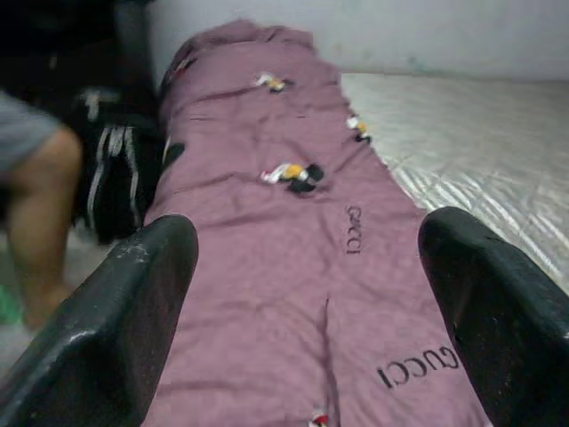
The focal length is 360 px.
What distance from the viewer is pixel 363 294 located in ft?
1.663

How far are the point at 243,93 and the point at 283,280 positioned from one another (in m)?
0.650

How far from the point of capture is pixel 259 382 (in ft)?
1.302

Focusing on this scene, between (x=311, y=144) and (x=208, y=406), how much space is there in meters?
0.589

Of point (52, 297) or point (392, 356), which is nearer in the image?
point (392, 356)

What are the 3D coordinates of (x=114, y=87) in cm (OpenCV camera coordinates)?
(-45.9, -33.5, 96.7)

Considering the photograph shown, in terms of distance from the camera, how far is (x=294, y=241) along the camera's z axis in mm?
576

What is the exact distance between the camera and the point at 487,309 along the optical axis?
0.231ft

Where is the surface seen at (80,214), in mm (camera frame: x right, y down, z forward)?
(-583, 5, 1027)

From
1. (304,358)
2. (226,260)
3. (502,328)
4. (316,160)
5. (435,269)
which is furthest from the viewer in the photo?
(316,160)

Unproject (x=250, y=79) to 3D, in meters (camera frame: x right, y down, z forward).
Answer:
(-0.103, -0.383, 1.042)

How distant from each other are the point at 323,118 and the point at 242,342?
0.638 meters

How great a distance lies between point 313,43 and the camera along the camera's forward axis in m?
1.247

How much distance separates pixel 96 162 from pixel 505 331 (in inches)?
42.49

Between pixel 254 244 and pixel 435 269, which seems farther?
pixel 254 244

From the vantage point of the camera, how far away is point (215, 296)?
0.483 meters

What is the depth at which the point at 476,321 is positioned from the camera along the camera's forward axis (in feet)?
0.244

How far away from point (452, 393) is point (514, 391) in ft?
1.179

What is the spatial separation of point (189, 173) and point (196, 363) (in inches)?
15.75

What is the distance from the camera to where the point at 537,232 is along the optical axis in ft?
2.260

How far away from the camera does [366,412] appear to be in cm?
34.5

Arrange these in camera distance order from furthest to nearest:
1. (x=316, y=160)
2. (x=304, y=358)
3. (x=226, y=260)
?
(x=316, y=160)
(x=226, y=260)
(x=304, y=358)
